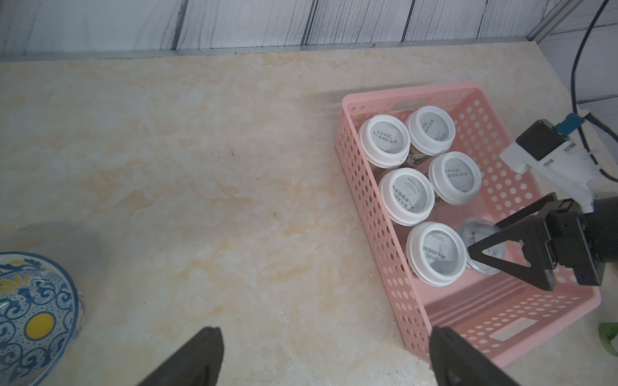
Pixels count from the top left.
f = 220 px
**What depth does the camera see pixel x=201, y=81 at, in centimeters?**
Its depth is about 37.1 centimeters.

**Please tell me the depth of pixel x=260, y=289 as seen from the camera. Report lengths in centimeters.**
I'd estimate 27.6 centimeters.

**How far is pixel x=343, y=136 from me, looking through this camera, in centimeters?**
32.1 centimeters from the camera.

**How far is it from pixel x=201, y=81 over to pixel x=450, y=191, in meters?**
The distance is about 0.398 meters.

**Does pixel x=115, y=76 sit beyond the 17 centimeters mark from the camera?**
yes

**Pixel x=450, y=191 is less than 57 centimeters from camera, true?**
yes

